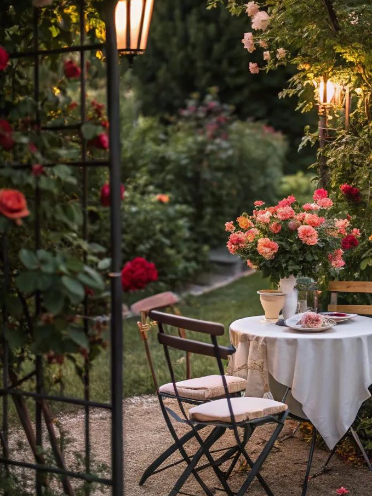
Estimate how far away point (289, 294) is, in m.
4.89
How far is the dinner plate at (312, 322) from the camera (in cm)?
453.1
